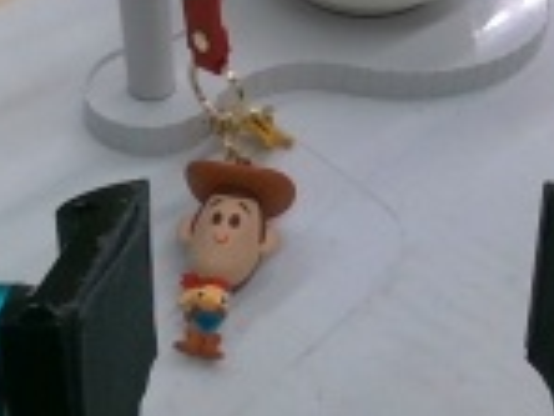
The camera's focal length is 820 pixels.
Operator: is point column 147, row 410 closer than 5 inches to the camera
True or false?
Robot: False.
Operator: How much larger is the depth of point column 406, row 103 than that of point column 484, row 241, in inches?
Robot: 2.1 inches behind.
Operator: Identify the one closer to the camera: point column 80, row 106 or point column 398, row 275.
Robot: Going with point column 398, row 275.
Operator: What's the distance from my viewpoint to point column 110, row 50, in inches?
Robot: Depth: 14.9 inches.
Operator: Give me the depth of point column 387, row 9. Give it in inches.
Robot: The camera is 14.3 inches from point column 387, row 9.
